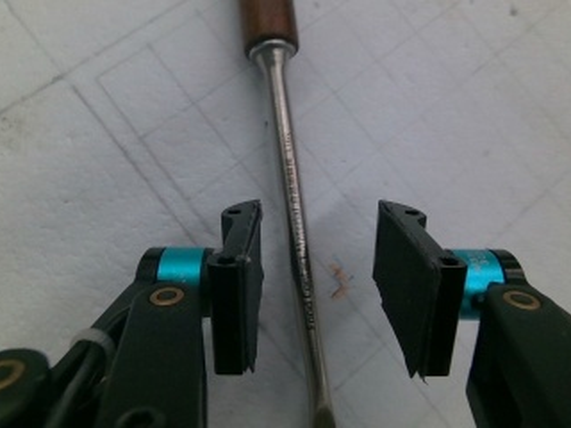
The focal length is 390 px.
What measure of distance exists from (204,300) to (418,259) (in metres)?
0.04

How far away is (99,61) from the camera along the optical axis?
0.12 m

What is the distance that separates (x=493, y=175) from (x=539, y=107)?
0.109 ft

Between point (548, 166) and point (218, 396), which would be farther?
point (548, 166)

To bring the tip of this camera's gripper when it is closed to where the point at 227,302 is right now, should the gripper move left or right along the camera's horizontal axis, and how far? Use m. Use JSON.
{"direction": "left", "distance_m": 0.019}

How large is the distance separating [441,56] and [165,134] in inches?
3.95

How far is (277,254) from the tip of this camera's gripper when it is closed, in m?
0.01

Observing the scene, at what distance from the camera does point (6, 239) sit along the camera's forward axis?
0.11 meters

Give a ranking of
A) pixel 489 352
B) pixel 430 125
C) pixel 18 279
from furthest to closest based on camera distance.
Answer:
pixel 430 125
pixel 18 279
pixel 489 352

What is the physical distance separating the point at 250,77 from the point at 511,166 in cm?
9.5

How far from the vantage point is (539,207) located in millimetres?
135

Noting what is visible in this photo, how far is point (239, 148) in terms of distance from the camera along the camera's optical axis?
12.4 cm

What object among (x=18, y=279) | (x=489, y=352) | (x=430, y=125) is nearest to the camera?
(x=489, y=352)

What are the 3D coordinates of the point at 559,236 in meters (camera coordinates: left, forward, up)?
(-0.095, 0.134, -0.008)

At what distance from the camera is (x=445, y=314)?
0.07m

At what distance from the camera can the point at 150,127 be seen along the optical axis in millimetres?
121

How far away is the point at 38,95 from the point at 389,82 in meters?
0.11

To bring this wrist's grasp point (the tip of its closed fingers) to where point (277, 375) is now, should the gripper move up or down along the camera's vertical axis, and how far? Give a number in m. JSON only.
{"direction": "down", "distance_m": 0.041}

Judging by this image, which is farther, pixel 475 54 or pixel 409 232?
pixel 475 54

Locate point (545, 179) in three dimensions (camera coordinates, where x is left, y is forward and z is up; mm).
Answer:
(-91, 136, 12)

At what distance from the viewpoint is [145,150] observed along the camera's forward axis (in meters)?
0.12

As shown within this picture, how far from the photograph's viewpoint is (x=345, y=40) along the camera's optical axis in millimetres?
134

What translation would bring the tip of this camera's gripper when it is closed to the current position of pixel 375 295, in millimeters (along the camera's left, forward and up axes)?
(-20, 9, -18)

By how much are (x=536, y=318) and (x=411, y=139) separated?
3.15 inches

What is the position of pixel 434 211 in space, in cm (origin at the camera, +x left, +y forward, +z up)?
(-5.0, 12.9, 0.1)

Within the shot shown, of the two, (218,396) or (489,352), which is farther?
(218,396)

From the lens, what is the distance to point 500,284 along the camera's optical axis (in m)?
0.07
